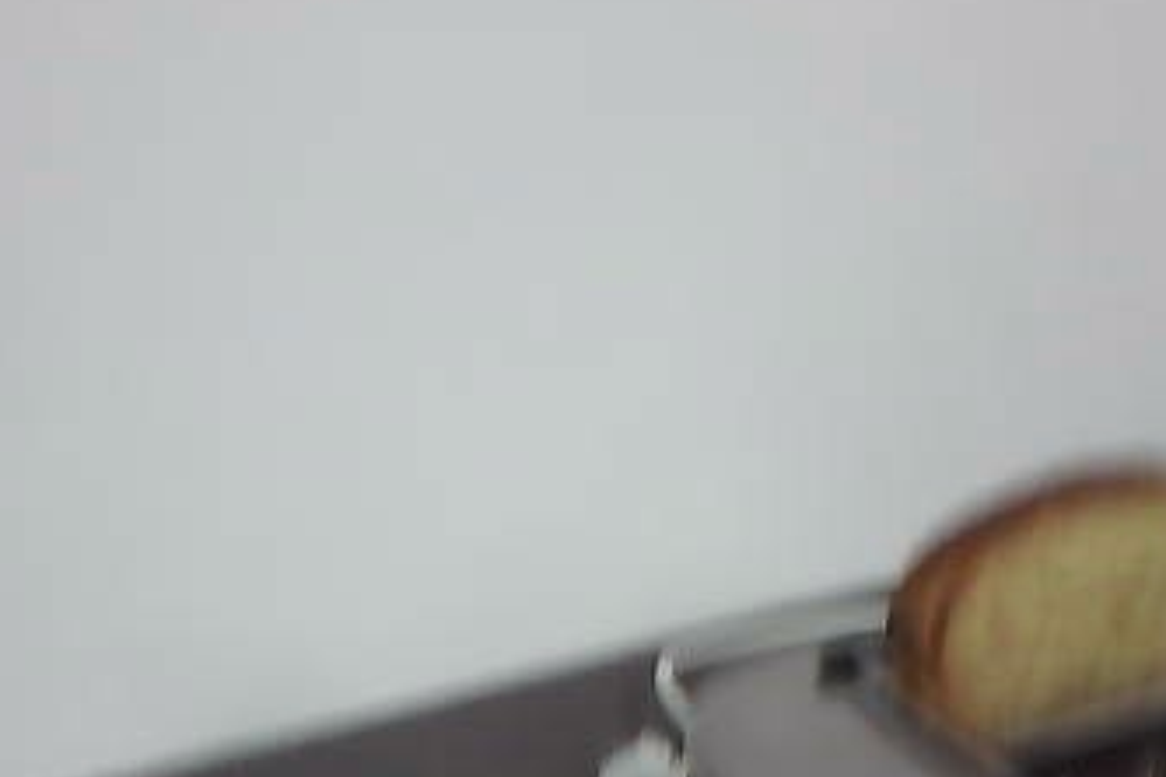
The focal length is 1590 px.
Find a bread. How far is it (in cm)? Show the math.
Pixel: (1115, 582)
Edge pixels: (1034, 490), (1109, 697)
Apparent size = sqrt((1109 - 1034)^2 + (697 - 490)^2) = 220 px
Real size: about 5.9 cm
Depth = focal length * real size / apparent size = 1590 * 5.9 / 220 = 42.6 cm
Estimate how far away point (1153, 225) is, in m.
0.89
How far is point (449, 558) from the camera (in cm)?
82.8
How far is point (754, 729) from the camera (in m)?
0.41
